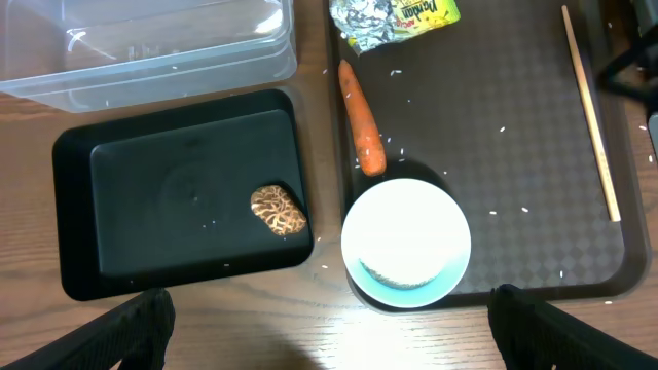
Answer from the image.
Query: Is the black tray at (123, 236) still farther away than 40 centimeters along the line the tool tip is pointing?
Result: no
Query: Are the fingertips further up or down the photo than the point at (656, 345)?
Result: up
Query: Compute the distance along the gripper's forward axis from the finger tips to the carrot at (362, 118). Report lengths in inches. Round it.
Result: 11 inches
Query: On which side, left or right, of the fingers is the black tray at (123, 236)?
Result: left
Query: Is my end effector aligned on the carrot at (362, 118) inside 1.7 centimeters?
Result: no
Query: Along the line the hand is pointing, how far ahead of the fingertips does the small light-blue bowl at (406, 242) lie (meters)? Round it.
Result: 0.21 meters
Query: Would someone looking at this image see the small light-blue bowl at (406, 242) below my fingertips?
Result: no
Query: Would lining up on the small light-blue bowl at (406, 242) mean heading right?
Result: yes
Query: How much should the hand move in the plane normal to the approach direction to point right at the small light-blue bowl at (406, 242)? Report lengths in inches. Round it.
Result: right by 3 inches, down by 5 inches
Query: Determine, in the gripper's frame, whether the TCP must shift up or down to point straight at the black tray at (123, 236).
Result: down
